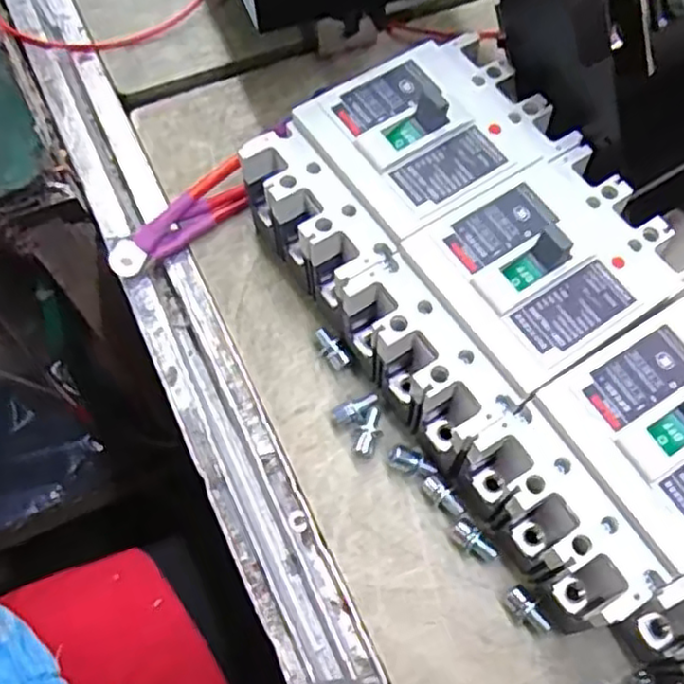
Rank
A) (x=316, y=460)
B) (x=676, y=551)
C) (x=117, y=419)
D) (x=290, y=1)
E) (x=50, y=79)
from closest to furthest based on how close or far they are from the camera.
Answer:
(x=676, y=551), (x=316, y=460), (x=290, y=1), (x=50, y=79), (x=117, y=419)

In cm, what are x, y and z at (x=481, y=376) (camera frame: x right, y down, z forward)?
(6.1, 1.5, 29.8)

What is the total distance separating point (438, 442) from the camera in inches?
12.79

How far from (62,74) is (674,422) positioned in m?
0.407

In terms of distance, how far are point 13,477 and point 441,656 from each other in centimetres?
57.0

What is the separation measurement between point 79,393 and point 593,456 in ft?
2.057

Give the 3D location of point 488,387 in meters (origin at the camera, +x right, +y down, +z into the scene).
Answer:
(0.064, 0.020, 0.296)

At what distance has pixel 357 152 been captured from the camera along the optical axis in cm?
34.1

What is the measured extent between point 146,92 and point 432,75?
0.609 feet

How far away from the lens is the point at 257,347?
375 mm

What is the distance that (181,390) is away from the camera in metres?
0.369

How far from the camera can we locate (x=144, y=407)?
73.5 centimetres

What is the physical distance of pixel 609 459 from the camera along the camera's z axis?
0.274 metres

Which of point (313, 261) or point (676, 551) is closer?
point (676, 551)

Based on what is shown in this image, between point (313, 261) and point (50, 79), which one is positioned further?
point (50, 79)

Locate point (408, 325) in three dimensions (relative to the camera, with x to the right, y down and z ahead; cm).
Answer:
(3.0, -0.7, 31.0)

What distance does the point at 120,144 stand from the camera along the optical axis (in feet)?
1.422

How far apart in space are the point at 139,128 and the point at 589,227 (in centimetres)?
27.4

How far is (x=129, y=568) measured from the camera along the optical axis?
43.7cm

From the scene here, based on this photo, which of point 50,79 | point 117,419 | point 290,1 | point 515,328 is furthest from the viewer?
point 117,419

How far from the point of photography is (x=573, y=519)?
270 millimetres

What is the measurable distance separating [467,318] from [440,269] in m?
0.027
